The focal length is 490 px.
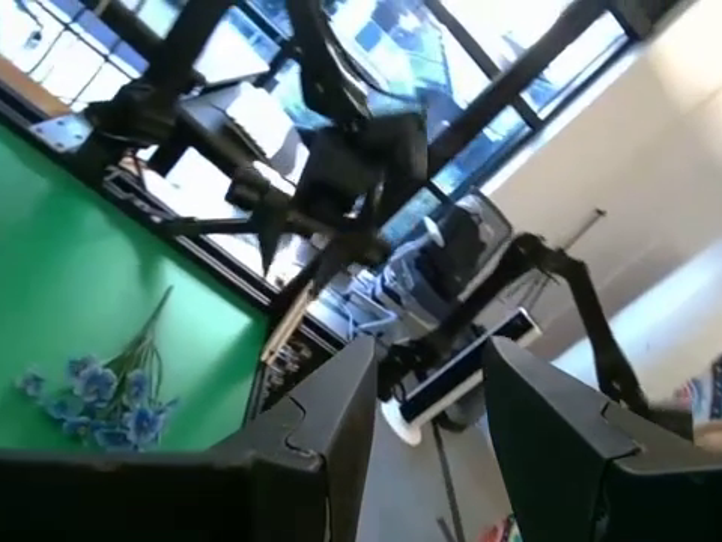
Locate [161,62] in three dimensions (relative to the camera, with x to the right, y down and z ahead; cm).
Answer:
(-27.6, -28.8, 67.9)

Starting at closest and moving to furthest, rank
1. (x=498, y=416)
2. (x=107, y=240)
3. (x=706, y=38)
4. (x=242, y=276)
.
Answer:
(x=498, y=416) → (x=107, y=240) → (x=242, y=276) → (x=706, y=38)

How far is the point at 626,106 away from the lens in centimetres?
300.6

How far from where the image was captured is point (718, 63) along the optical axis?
2845 mm

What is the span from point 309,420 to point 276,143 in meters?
1.263

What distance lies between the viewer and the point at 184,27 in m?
0.659

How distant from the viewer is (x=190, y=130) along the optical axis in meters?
0.778

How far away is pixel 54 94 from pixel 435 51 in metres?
2.917

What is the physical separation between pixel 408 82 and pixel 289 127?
2178mm

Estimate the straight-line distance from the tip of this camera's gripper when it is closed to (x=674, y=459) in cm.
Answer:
5.8

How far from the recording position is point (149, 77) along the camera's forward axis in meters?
0.686

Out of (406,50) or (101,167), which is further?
(406,50)

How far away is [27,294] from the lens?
20.59 inches

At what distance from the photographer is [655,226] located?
3290 mm

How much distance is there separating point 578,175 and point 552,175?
6.59 inches

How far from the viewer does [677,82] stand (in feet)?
9.554

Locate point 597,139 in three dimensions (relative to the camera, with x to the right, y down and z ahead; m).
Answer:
(1.532, -0.851, 3.108)

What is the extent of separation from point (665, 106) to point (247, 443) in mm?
3639

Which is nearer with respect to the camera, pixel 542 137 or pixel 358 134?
pixel 358 134

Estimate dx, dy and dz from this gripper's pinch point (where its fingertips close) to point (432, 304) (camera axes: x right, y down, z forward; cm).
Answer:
(44.7, 19.8, 301.2)

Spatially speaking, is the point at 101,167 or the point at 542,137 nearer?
the point at 101,167

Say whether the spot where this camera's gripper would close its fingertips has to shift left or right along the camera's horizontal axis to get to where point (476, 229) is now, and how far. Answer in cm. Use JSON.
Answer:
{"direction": "right", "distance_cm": 75.6}

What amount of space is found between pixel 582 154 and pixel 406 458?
87.54 inches

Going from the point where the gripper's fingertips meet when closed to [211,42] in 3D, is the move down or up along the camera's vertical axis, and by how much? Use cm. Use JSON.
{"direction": "up", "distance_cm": 33.2}

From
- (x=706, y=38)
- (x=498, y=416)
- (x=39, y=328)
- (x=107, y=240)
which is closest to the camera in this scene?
(x=498, y=416)

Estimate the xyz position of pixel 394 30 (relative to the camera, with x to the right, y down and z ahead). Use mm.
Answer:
(226, -1600, 3246)

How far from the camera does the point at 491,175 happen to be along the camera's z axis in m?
3.451
